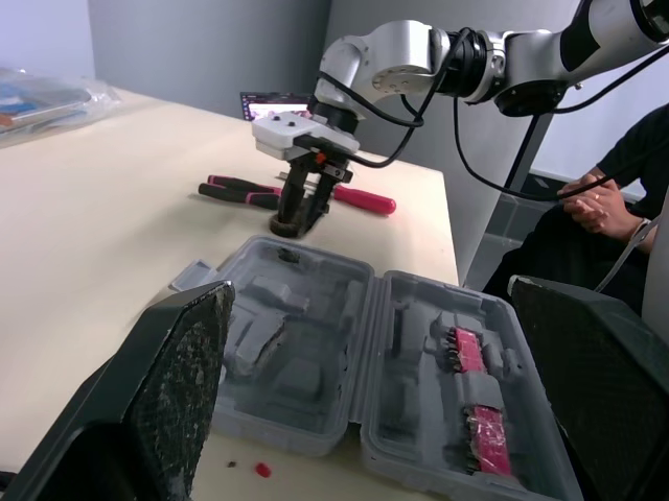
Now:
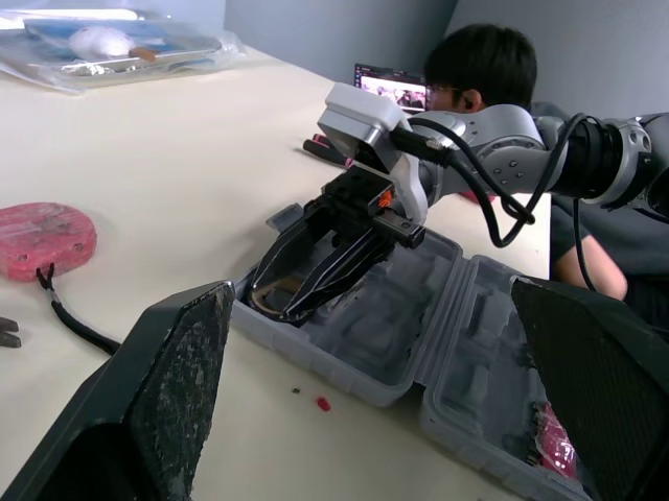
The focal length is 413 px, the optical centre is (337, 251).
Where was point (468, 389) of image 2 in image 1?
[402, 412]
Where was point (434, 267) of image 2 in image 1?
[349, 293]
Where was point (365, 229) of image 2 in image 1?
moved
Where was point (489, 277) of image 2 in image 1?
[403, 289]
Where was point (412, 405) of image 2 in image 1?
[352, 443]
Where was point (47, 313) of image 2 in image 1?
out of view
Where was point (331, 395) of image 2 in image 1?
[269, 457]
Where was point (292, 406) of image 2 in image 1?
[230, 482]
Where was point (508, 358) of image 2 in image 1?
[434, 368]
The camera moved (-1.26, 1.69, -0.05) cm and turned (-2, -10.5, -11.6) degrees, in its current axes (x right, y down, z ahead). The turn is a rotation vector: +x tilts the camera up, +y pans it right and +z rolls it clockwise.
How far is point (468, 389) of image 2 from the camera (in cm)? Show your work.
Same point in image 1: (402, 412)
Lens distortion: small
Corrected for the turn = (402, 412) rotated by (2, 10.5, 11.6) degrees = (447, 419)
Shift in y = 419 - 389 = 30 px
Pixels from centre = 419 - 251 = 168 px
Depth = (focal length * move down - pixels from centre * move ahead) / shift = (413 * 1.69 - 168 * (-0.05)) / 30 = (697.97 - (-8.4)) / 30 = 706.37 / 30 = 23.5 cm
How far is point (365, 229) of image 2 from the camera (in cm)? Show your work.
Same point in image 1: it moved, so can't triangulate
Estimated depth: about 24.9 cm
